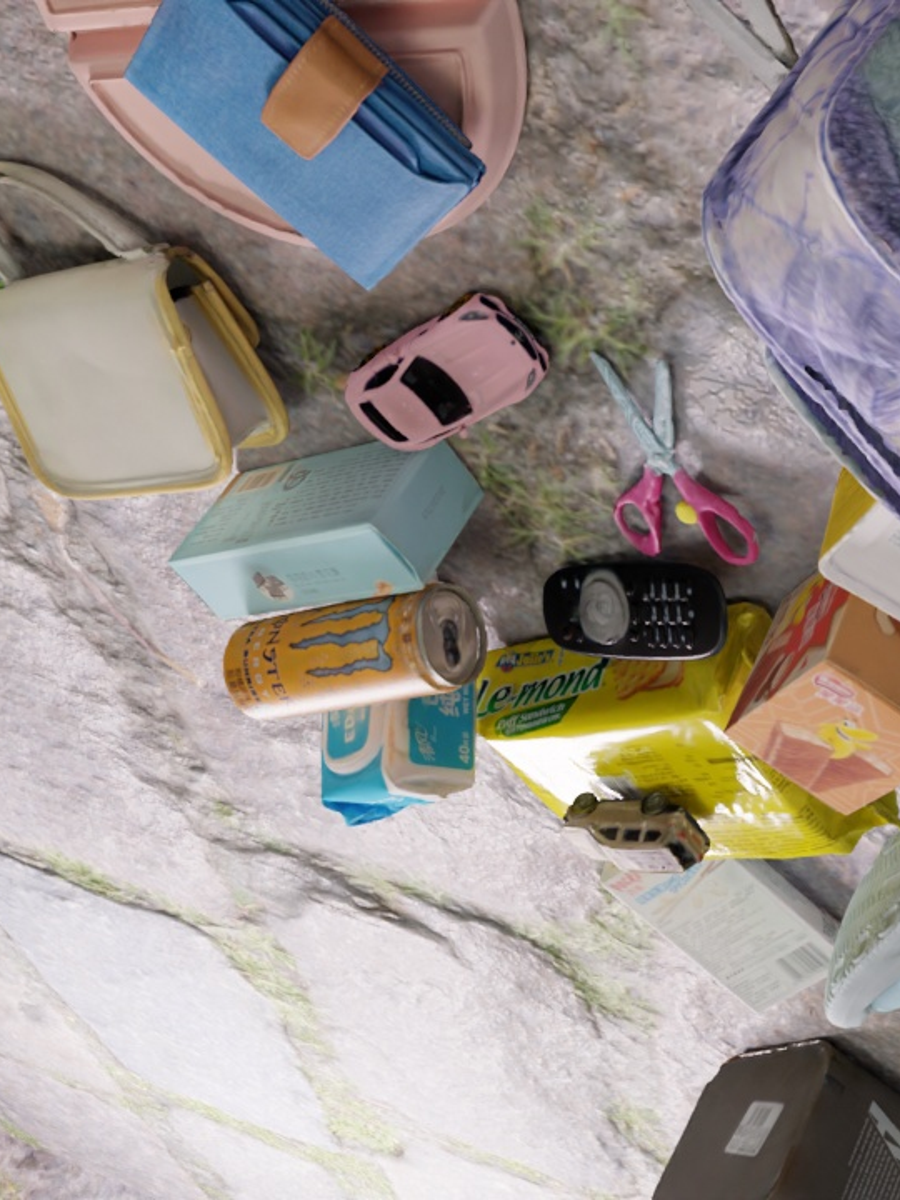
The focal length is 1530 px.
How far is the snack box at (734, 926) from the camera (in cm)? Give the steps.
Endpoints: (601, 865), (774, 1007)
True size ≈ 14.7 cm
Size in the image = √((774 - 601)² + (1007 - 865)²) = 224 px
Distance from the camera = focal length · true size / size in the image = 1530 · 14.7 / 224 = 100.4 cm
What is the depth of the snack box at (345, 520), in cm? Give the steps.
Endpoints: (172, 553), (481, 502)
True size ≈ 17.0 cm
Size in the image = √((481 - 172)² + (553 - 502)²) = 313 px
Distance from the camera = focal length · true size / size in the image = 1530 · 17.0 / 313 = 83.1 cm
